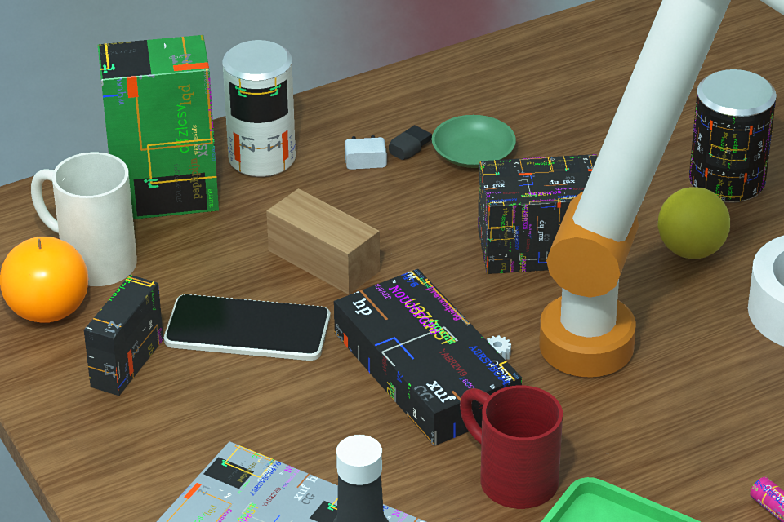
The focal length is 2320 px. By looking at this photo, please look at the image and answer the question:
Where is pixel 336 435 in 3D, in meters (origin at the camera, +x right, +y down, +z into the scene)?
(-0.047, 0.150, 1.982)

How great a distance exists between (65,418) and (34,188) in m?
0.25

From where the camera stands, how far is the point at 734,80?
2198 millimetres

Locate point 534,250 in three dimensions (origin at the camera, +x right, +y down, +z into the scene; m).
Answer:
(0.131, -0.009, 2.136)

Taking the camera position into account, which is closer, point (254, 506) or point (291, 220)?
point (254, 506)

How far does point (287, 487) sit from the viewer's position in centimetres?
191.5

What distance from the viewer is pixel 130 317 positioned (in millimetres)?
2001

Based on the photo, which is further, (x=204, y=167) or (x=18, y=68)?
(x=18, y=68)

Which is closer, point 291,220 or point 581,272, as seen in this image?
point 581,272

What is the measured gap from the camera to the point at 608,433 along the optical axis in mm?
1983

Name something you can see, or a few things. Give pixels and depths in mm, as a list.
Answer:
- can (732, 134): 2175 mm

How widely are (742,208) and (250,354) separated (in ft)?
1.67

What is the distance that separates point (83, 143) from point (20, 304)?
5.039ft

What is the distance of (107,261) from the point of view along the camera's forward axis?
6.963 ft

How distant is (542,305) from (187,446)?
1.185ft

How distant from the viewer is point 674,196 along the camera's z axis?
214.0cm

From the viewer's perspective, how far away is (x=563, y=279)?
198.0 cm

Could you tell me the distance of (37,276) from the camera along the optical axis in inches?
80.74
